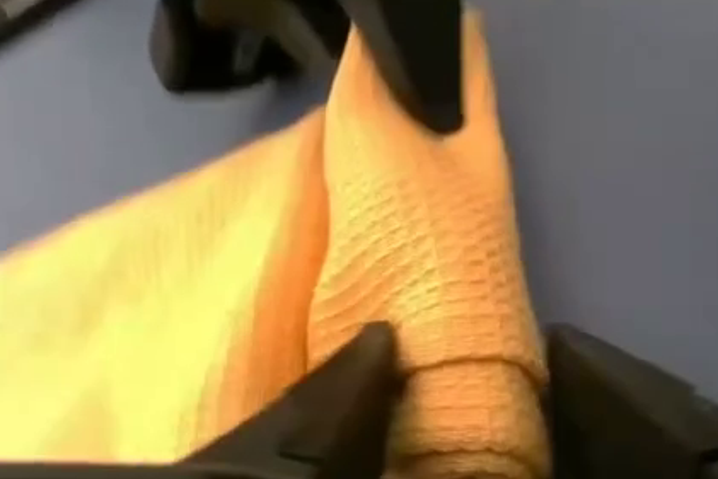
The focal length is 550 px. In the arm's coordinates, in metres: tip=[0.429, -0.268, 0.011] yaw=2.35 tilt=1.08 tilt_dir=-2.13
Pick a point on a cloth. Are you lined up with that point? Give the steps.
Cloth: at (99, 350)
Where the gripper would land if it went straight down: (472, 359)
Error right in the picture ≈ -0.125 m
Error up in the picture ≈ 0.033 m
Picture right, in the arm's axes = (cos(yaw), sin(yaw)) = (cos(2.35), sin(2.35)) = (-0.703, 0.711)
Picture up, in the arm's axes = (-sin(yaw), cos(yaw)) = (-0.711, -0.703)
Move = error right × picture right + error up × picture up = -0.125 × (-0.703, 0.711) + 0.033 × (-0.711, -0.703) = (0.064, -0.112) m
Goal = tip + move = (0.429, -0.268) + (0.064, -0.112) = (0.493, -0.380) m
Length of the move = √(0.064² + (-0.112)²) = 0.129 m
Lined up (within 0.02 m)? 0.129 ≥ 0.02, so no
